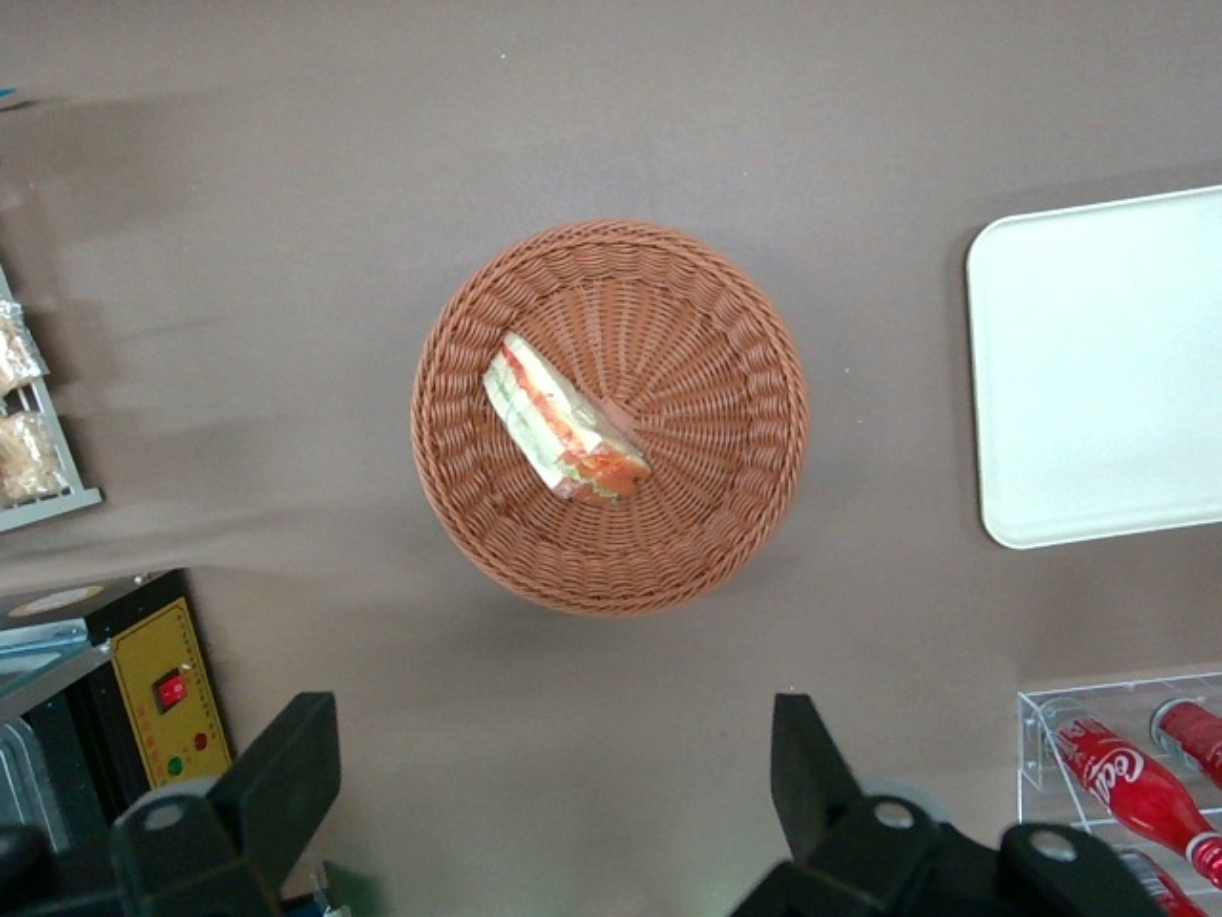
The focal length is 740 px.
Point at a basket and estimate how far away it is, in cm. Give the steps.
Pixel: (655, 325)
Edges: (470, 279), (750, 559)
Size in the image = √((750 - 470)² + (559 - 279)²) = 396 px
True size ≈ 29.1 cm
Distance = focal length · true size / size in the image = 740 · 29.1 / 396 = 54.4 cm
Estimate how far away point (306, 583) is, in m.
0.63
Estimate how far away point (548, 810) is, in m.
0.66
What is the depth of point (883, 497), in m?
0.61
